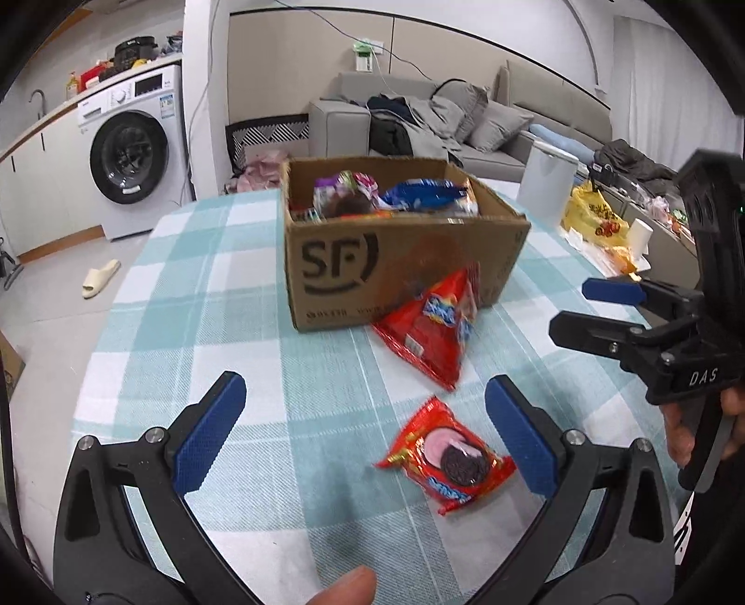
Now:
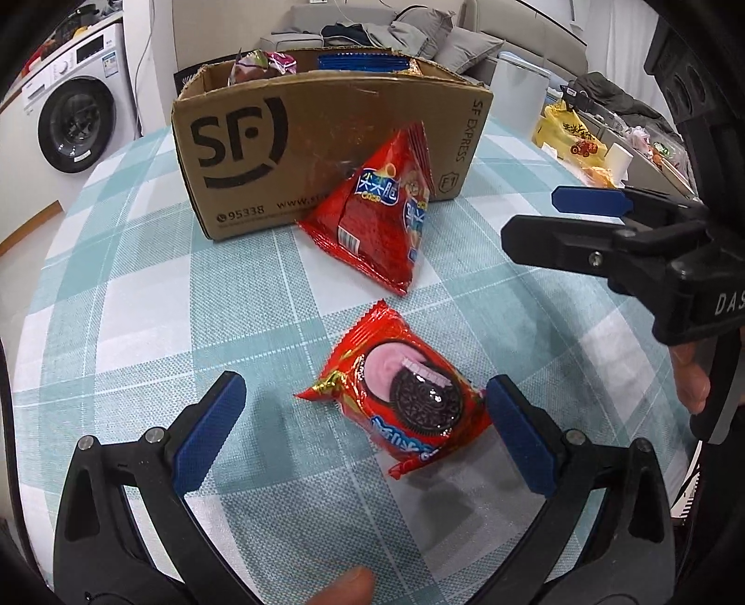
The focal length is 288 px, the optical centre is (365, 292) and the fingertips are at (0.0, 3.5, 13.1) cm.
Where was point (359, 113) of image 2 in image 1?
[430, 246]
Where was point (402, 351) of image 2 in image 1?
[449, 434]
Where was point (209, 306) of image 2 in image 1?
[300, 387]
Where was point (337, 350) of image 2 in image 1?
[404, 431]
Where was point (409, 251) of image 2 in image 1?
[459, 357]
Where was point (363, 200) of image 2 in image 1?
[430, 319]
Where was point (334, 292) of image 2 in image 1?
[401, 386]
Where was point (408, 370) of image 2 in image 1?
[453, 446]
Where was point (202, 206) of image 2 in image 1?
[297, 305]
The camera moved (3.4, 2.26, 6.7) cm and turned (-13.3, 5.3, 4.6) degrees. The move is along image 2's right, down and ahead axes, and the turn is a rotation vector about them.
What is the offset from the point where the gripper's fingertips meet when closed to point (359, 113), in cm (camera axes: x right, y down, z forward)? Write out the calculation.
Same point in image 1: (430, 246)
Lens distortion: too large to triangulate
Depth by eye ≈ 16.6 cm
Right of the camera ≈ -0.4 cm
Down from the camera ≈ -12.0 cm
From the fingertips = (right, down, depth) - fingertips = (-0.4, -12.0, 16.6) - (0.0, 3.5, 13.1) = (-0.4, -15.5, 3.5) cm
Would the fingertips close on that exact spot? no
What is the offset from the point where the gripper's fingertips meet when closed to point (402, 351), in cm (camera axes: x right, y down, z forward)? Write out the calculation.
Same point in image 1: (449, 434)
Lens distortion: too large to triangulate
Depth by eye ≈ 13.6 cm
Right of the camera = (x - centre x) · depth / focal length = (402 - 365) · 13.6 / 288 = 1.7 cm
Down from the camera = (y - centre y) · depth / focal length = (351 - 292) · 13.6 / 288 = 2.8 cm
From the fingertips = (right, down, depth) - fingertips = (1.7, 2.8, 13.6) - (0.0, 3.5, 13.1) = (1.7, -0.7, 0.5) cm
Would the fingertips close on that exact spot? maybe
